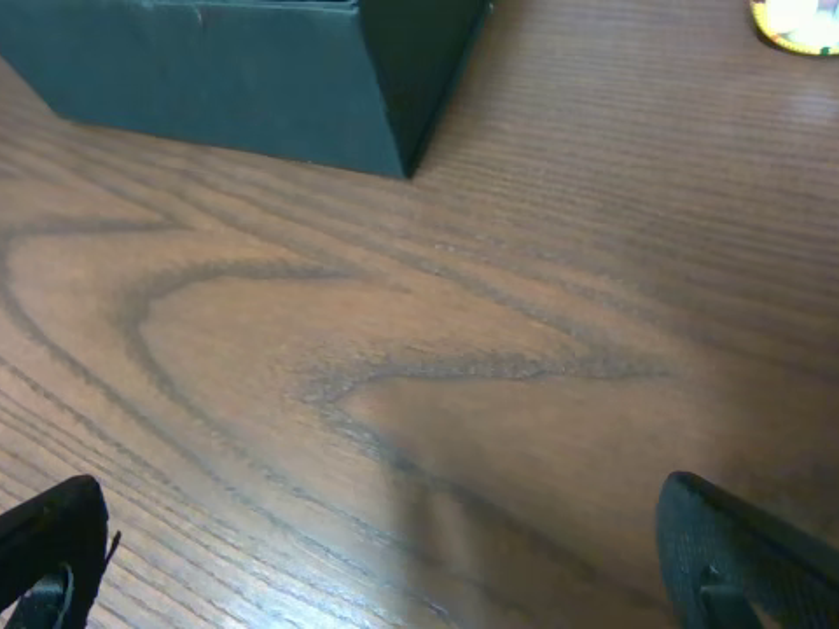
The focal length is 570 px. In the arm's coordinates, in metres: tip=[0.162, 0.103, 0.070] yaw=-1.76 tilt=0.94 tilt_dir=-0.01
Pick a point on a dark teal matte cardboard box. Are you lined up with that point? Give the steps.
Dark teal matte cardboard box: at (299, 79)
Spot straight below the gripper: (442, 562)
Offset right in the picture ≈ -0.034 m
Offset up in the picture ≈ 0.152 m
Picture right, in the arm's axes = (cos(yaw), sin(yaw)) = (cos(-1.76), sin(-1.76)) = (-0.188, -0.982)
Picture up, in the arm's axes = (-sin(yaw), cos(yaw)) = (0.982, -0.188)
Move = offset right × picture right + offset up × picture up = -0.034 × (-0.188, -0.982) + 0.152 × (0.982, -0.188) = (0.156, 0.005) m
New position = tip + move = (0.162, 0.103) + (0.156, 0.005) = (0.318, 0.108) m
Length of the move = √(0.156² + 0.005²) = 0.156 m
Lined up (within 0.02 m)? 0.156 ≥ 0.02, so no
